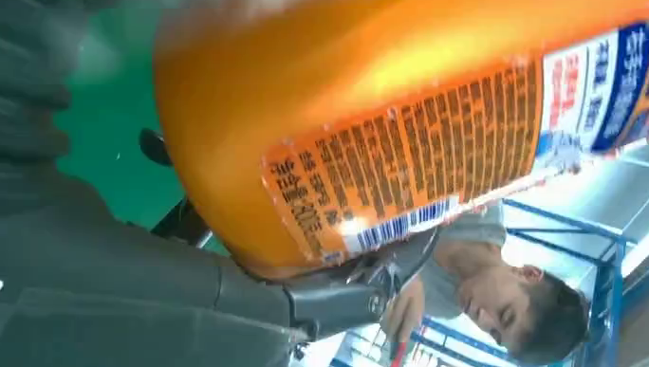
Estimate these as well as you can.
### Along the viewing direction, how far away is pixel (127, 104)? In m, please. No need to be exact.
Approx. 0.34 m

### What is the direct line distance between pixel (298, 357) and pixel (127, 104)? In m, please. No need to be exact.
Approx. 0.78 m

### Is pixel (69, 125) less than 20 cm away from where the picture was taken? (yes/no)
No

